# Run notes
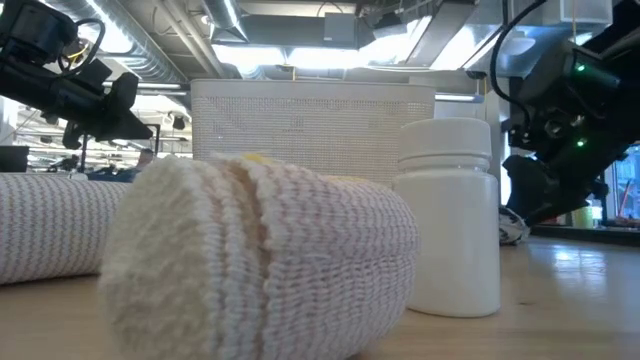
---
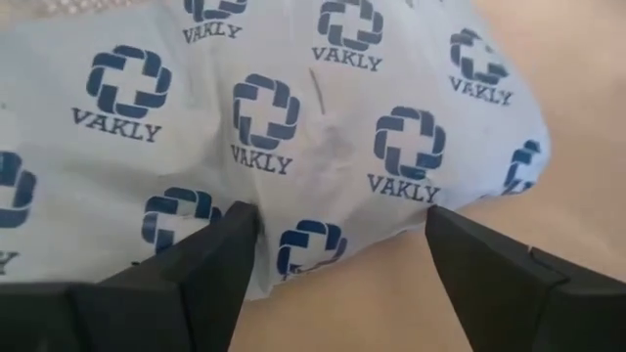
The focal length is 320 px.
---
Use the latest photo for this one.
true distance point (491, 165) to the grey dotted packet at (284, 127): 7.8cm.
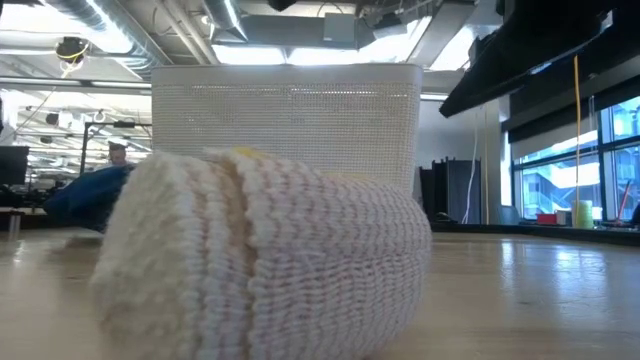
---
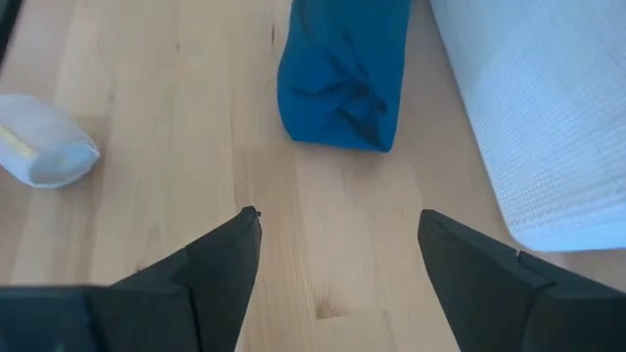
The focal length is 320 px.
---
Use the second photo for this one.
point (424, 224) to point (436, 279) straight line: 2.1cm.
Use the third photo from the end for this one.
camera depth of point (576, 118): 15.1cm.
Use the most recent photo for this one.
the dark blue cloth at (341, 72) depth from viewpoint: 20.8cm.
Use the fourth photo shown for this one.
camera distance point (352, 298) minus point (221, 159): -3.5cm.
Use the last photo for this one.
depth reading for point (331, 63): 20.6cm.
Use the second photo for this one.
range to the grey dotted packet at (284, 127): 10.5cm.
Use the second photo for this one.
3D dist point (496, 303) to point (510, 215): 7.1cm.
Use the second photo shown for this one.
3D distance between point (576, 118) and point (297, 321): 15.9cm.
